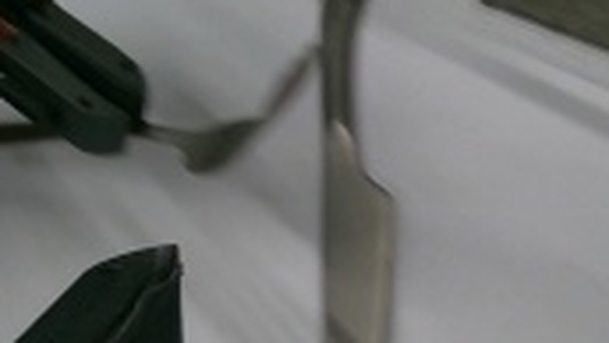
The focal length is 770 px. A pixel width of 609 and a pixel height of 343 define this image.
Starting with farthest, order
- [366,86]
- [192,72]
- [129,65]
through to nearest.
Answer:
[192,72]
[366,86]
[129,65]

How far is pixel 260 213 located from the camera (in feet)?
0.834

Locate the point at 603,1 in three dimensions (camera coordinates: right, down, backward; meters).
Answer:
(0.094, -0.053, -0.241)

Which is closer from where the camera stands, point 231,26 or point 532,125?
point 532,125

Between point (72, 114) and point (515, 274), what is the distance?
13.1cm

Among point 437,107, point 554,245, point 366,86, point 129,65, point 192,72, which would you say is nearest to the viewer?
point 554,245

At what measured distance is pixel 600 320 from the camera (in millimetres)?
185

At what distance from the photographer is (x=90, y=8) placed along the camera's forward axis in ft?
1.334

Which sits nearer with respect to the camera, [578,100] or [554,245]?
[554,245]

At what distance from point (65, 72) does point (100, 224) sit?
70 mm

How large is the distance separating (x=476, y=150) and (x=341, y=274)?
6.1cm

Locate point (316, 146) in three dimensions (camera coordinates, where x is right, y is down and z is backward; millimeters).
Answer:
(5, -8, -269)

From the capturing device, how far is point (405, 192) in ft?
0.786

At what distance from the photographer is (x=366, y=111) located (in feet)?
0.900

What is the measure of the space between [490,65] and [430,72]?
2.2 cm

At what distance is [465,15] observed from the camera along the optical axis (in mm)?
296

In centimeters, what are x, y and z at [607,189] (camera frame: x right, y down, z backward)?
(8.6, 0.5, -21.3)

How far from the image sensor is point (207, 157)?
28.6cm

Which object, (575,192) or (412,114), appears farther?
(412,114)

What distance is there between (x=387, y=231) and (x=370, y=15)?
0.395 feet

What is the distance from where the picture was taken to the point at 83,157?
31.2cm

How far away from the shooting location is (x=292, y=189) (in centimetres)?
25.7

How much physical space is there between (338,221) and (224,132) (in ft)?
0.248
